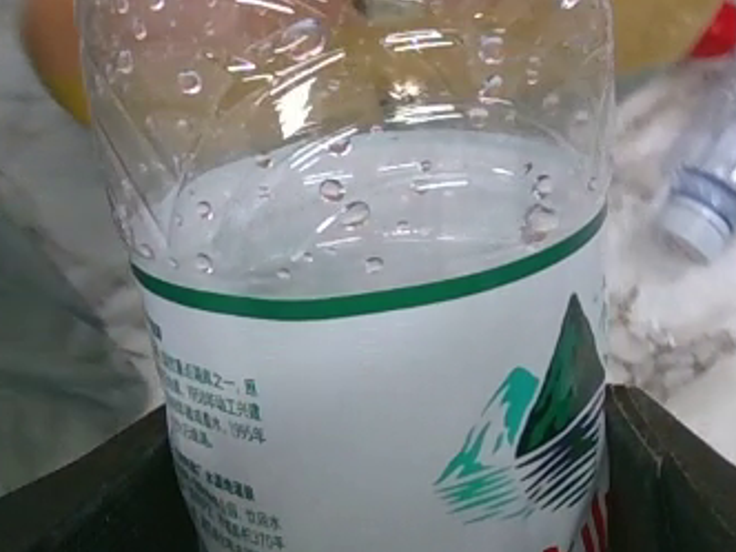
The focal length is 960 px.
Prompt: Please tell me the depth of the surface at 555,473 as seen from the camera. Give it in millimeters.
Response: 110 mm

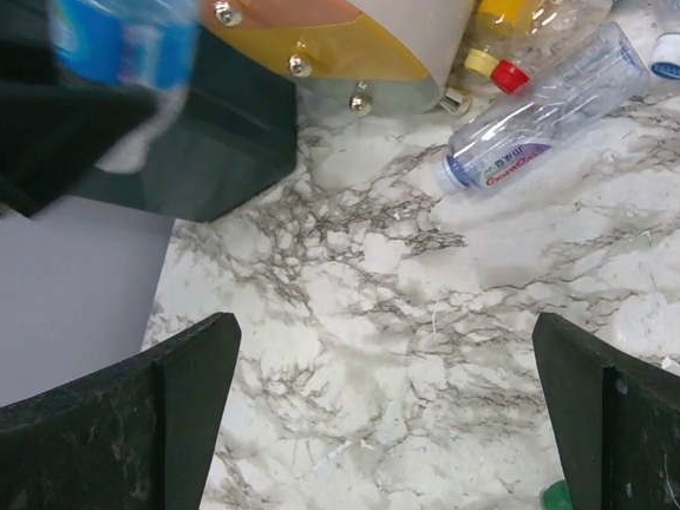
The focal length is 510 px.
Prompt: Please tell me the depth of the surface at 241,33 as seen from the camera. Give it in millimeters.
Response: 457 mm

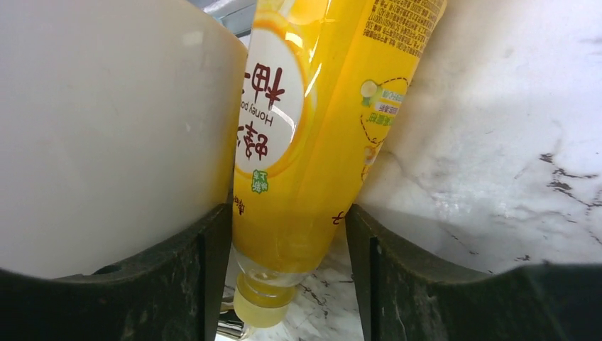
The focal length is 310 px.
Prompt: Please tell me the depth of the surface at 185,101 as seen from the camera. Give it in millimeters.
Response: 108 mm

